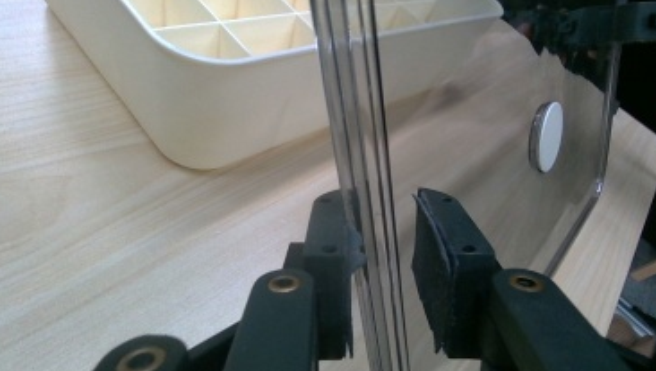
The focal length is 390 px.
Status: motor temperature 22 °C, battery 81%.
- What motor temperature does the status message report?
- 22 °C
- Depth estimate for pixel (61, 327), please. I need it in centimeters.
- 15.2 cm
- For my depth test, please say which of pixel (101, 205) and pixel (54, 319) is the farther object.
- pixel (101, 205)
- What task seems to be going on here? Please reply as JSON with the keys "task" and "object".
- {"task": "seems to be lining up to grasp or release", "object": "clear flat panel"}
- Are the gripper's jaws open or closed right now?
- The jaws are open, with a gap between the two fingers.
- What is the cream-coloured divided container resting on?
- It is resting on a light wood-grain surface.
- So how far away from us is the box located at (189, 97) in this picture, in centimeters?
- 16.8 cm
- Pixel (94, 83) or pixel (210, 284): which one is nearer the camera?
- pixel (210, 284)
